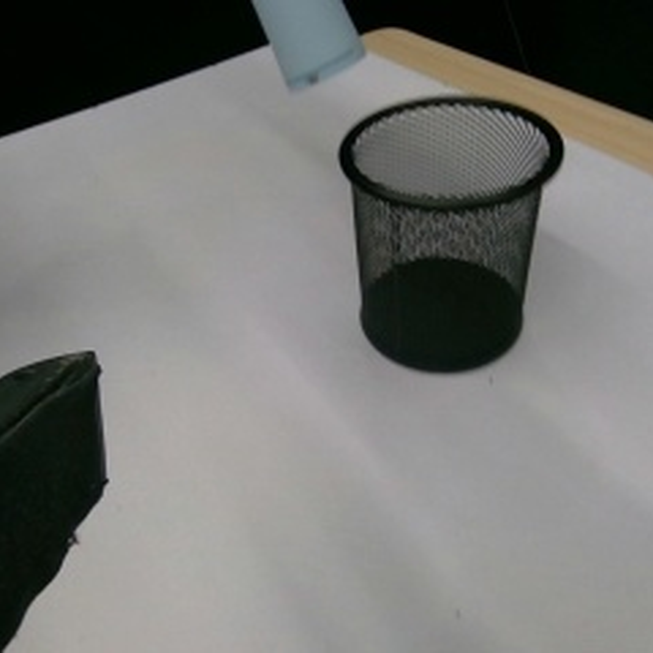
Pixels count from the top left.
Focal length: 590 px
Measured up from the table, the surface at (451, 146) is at 75 millimetres.
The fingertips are 138 millimetres off the table.
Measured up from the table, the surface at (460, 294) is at 48 millimetres.
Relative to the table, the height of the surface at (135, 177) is 0 millimetres.
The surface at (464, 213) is 92 millimetres above the table.
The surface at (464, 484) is 0 millimetres above the table.
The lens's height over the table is 223 millimetres.
